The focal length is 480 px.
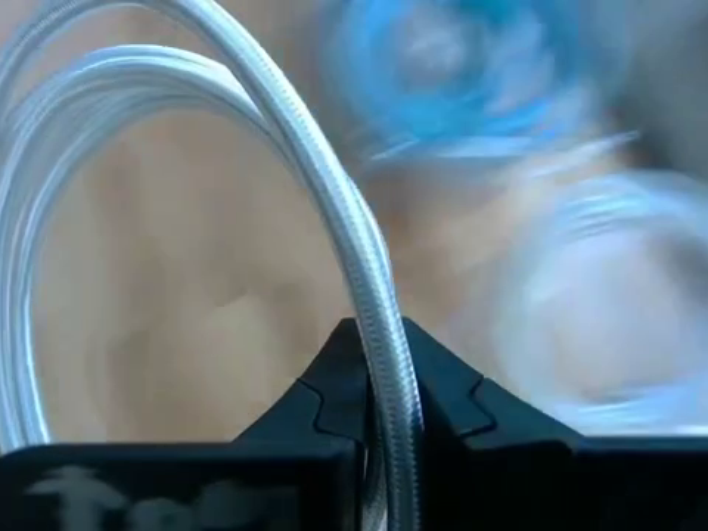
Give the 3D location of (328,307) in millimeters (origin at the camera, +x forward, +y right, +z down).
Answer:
(278, -15, 24)

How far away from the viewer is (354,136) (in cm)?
31.4

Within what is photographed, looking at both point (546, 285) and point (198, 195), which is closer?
point (198, 195)

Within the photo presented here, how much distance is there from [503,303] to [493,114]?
135 mm

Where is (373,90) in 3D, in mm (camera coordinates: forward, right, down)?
(324, 13, -118)

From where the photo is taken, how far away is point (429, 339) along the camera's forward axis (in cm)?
9.6

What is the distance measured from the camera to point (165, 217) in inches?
10.46

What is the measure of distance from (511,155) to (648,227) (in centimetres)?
11.6

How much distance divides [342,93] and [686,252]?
275 mm

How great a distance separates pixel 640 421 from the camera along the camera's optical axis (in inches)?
12.07

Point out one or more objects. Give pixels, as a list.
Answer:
- coiled white cable (167, 177)

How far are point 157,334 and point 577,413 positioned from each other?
0.827 feet

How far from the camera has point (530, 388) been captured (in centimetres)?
29.5

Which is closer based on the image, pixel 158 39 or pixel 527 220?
pixel 158 39

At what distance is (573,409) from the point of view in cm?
29.8

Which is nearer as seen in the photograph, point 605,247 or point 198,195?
point 198,195

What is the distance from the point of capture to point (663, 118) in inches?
15.20

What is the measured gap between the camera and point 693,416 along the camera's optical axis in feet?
1.037
